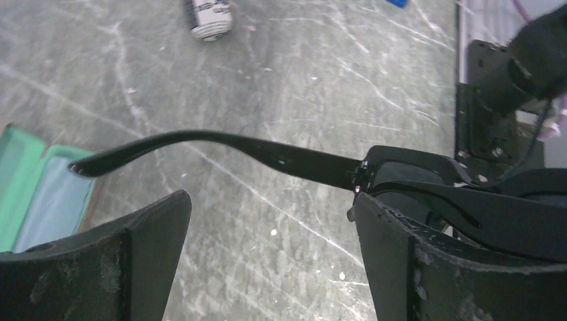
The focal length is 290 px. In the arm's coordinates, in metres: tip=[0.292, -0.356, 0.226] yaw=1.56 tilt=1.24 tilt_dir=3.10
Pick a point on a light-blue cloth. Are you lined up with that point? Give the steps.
Light-blue cloth: pixel (59, 200)
Where the gripper would land, going straight down: (261, 236)
Gap right in the picture ≈ -0.232 m
Gap up in the picture ≈ 0.033 m
Picture right, in the arm's axes = (cos(yaw), sin(yaw)) = (cos(1.56), sin(1.56)) = (0.011, 1.000)
Picture up, in the arm's axes = (-sin(yaw), cos(yaw)) = (-1.000, 0.011)
Move = gap right · picture right + gap up · picture up = -0.232 · (0.011, 1.000) + 0.033 · (-1.000, 0.011) = (-0.036, -0.232) m
Goal = tip + move = (0.292, -0.356) + (-0.036, -0.232) = (0.256, -0.588) m
Length of the move = √((-0.036)² + (-0.232)²) = 0.235 m
Lined up (within 0.02 m)? 0.235 ≥ 0.02, so no
